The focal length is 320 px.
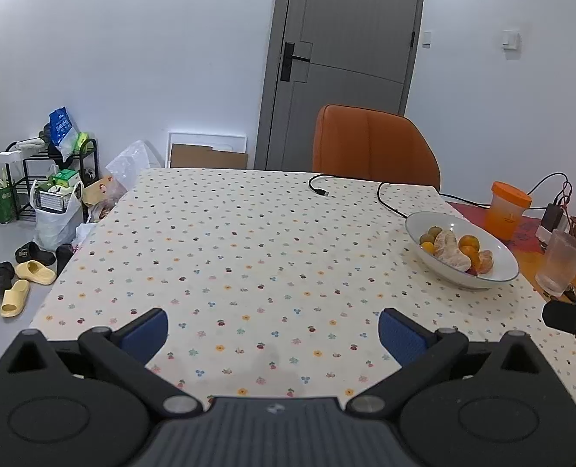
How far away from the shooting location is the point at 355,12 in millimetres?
1513

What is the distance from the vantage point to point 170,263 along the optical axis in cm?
36.7

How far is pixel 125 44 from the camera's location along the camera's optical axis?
4.680ft

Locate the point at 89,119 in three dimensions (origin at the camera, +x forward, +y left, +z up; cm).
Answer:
(159.3, 120.3, 70.1)

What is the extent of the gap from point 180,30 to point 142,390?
1900 mm

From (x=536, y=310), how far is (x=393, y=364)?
302mm

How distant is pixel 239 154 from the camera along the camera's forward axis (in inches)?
70.54

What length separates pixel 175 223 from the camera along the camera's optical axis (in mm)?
452

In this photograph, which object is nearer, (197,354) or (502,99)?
(197,354)

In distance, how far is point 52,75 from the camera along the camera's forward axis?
140.0 cm

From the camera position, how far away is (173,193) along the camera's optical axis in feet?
1.780

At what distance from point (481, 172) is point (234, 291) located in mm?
1293

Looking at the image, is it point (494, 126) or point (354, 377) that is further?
point (494, 126)

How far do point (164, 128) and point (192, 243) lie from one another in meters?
1.566

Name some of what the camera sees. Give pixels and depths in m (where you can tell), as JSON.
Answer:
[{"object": "white bowl", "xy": [502, 258], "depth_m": 0.455}, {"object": "dotted tablecloth", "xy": [244, 248], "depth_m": 0.422}, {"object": "floor", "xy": [43, 300]}]

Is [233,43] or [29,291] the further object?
[233,43]

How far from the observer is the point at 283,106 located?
1.750m

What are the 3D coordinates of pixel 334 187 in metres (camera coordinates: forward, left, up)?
(0.670, -0.099, 0.096)
